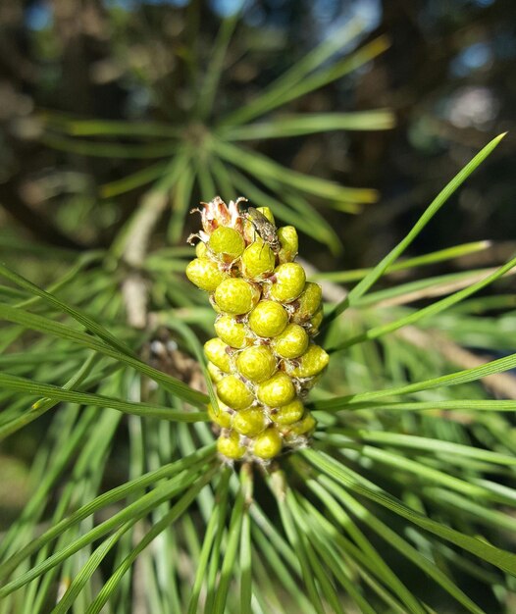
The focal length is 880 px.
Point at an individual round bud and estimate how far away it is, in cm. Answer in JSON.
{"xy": [236, 296], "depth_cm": 11.0}
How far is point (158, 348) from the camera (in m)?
0.14
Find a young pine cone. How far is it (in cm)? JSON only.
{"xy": [257, 330], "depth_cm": 11.1}
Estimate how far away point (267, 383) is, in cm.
11.4
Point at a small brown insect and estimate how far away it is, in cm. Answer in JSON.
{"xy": [264, 229], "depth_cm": 10.9}
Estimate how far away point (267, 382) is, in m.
0.11
